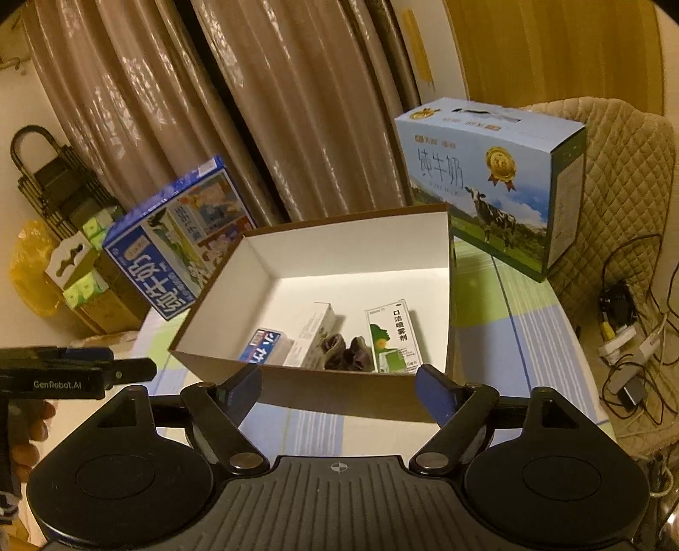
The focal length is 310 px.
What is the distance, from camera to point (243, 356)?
17.38 inches

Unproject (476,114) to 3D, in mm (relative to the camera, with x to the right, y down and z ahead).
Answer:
(195, -257, 371)

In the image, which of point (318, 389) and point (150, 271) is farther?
point (150, 271)

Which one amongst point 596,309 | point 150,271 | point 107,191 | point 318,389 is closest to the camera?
point 318,389

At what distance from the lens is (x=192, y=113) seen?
1183 mm

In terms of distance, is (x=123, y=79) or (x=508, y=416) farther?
(x=123, y=79)

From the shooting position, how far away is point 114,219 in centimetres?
123.1

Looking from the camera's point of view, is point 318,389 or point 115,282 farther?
point 115,282

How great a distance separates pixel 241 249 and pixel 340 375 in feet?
1.090

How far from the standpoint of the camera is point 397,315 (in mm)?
405

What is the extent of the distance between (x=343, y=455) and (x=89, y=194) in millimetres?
2099

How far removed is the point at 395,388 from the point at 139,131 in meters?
1.743

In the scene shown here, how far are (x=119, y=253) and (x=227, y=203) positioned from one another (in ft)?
0.762

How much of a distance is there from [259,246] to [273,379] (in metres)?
0.281

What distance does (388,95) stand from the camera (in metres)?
1.074

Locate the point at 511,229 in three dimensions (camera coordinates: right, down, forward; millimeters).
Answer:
(235, -88, 384)

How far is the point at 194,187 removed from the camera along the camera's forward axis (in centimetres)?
49.3

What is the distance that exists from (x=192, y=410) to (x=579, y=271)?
0.758 metres

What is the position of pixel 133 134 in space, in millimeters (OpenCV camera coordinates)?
(-1092, -845, 1265)

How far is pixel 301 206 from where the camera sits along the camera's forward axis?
61.55 inches

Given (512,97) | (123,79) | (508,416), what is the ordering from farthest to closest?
(123,79), (512,97), (508,416)

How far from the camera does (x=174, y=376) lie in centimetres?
50.3

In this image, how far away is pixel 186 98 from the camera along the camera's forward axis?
3.716 feet
